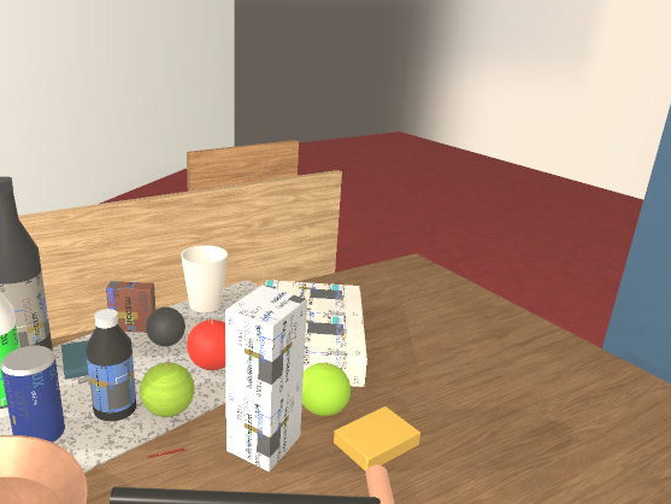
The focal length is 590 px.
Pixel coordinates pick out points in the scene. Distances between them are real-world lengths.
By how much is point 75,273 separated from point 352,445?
0.824m

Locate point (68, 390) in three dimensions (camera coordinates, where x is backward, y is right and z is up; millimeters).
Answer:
(-841, -403, -210)

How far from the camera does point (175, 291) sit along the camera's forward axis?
1.453m

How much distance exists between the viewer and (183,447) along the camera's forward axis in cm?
75.7

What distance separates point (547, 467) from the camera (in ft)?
2.635

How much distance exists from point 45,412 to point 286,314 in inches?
13.42

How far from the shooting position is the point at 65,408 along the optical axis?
2.638 feet

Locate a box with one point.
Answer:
(264, 374)

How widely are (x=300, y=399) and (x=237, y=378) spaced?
106 mm

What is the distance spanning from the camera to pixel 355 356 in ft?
2.954

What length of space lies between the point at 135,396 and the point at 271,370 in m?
0.260

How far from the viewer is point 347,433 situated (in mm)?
789

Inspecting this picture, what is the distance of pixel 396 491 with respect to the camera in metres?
0.735

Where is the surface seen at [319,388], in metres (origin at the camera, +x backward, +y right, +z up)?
(-0.816, -0.024, -0.189)

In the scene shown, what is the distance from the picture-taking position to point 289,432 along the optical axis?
0.769 m
